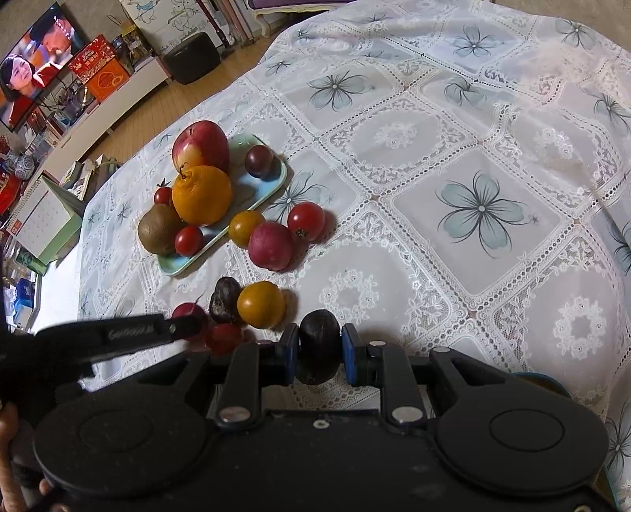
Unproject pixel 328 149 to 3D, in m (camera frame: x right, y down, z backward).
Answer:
(0.006, -0.119, -0.308)

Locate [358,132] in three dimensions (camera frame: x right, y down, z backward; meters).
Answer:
(0.039, -0.139, -0.304)

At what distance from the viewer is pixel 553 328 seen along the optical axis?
0.515ft

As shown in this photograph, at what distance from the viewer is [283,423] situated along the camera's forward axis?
5.5 centimetres

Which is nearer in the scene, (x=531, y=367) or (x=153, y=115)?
(x=531, y=367)

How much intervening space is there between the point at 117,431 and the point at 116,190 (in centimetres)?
65.2

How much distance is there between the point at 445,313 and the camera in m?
0.188

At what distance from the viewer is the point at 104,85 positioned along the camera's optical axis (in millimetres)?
1647

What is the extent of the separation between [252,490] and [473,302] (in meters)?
0.189

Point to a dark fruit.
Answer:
(318, 345)

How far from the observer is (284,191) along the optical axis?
12.04 inches

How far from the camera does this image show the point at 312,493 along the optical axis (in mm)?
36

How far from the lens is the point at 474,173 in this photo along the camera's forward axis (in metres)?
0.233

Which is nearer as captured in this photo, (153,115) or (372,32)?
(372,32)

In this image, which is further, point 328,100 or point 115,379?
point 328,100

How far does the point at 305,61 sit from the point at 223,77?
1.588 meters

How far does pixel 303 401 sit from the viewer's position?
0.625 ft

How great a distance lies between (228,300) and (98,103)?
281.4 cm
